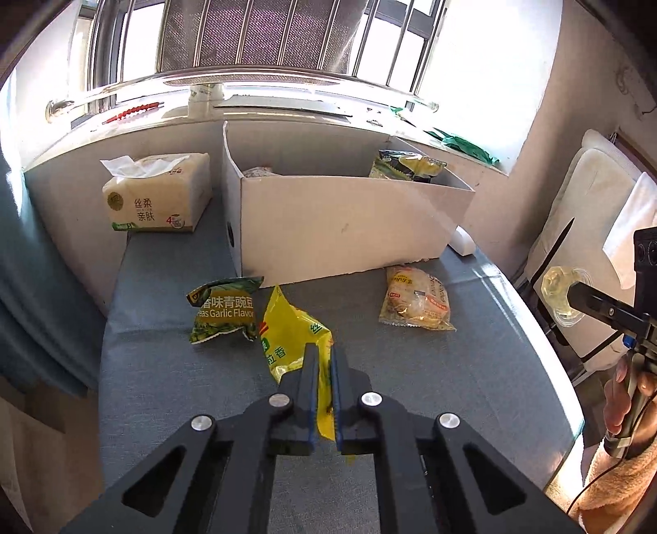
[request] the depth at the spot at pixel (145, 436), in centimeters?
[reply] Roughly 12.9 centimeters.
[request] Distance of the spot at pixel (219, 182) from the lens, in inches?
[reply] Roughly 14.1 inches.
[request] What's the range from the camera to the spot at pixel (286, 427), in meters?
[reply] Roughly 0.071 meters.
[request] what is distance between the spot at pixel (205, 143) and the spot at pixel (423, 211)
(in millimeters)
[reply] Roughly 324 millimeters.
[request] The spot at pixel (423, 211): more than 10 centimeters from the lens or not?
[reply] Yes.
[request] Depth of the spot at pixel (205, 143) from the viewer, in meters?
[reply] Roughly 0.310 meters.
